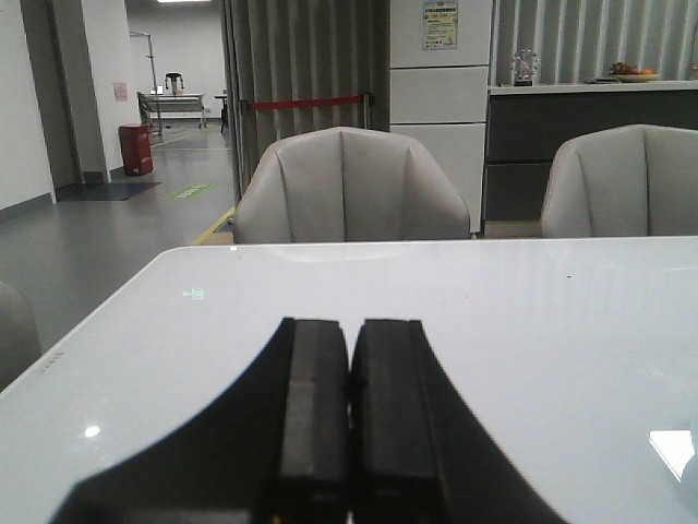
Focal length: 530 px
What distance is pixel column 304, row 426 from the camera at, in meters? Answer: 0.080 m
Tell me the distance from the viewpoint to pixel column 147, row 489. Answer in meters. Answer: 0.063 m
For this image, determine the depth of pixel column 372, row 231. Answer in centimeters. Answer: 116.7 cm
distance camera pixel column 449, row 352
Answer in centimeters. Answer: 54.9 cm
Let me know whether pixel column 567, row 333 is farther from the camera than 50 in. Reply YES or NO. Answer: NO
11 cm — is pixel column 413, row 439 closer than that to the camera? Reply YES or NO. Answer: YES
